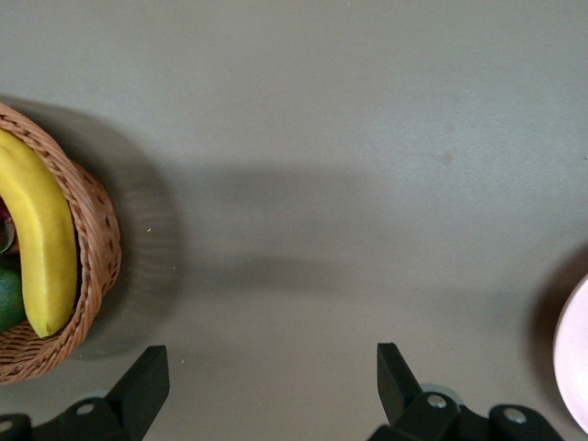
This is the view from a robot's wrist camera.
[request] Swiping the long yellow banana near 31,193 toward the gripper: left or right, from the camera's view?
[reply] right
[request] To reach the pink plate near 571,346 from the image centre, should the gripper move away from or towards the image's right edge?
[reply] towards
